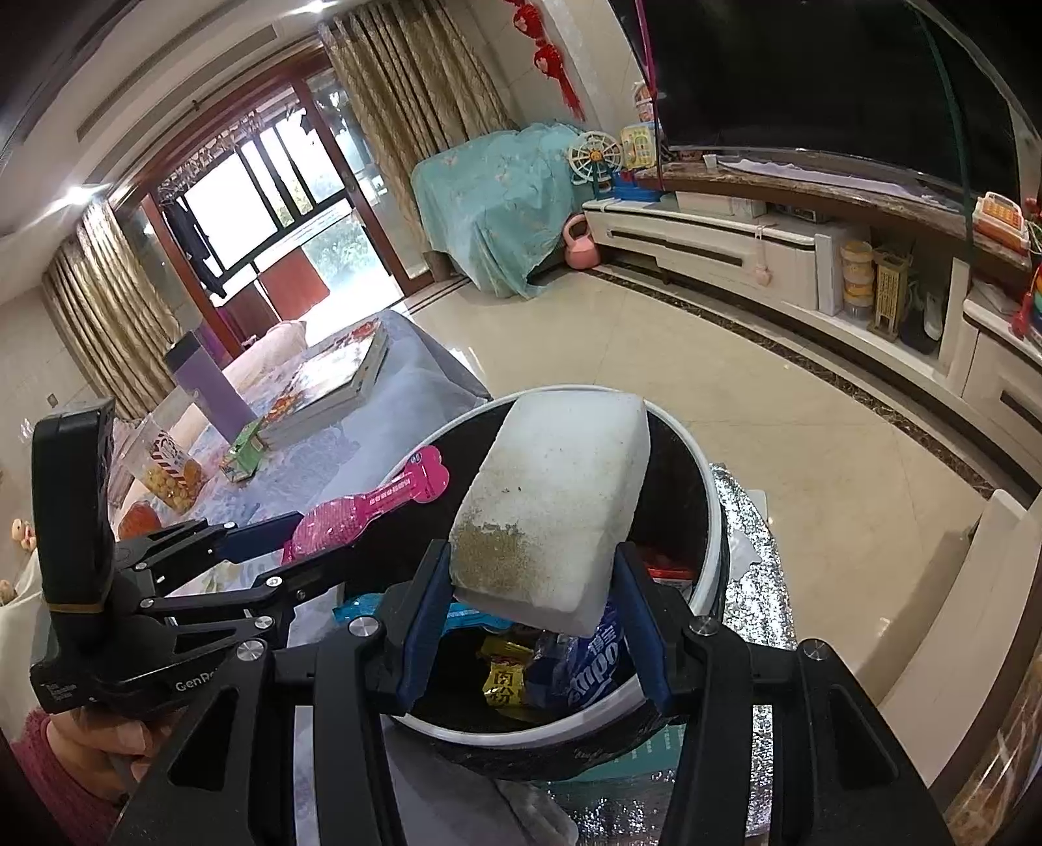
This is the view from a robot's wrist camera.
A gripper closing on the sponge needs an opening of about 5 cm.
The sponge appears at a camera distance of 11 cm.
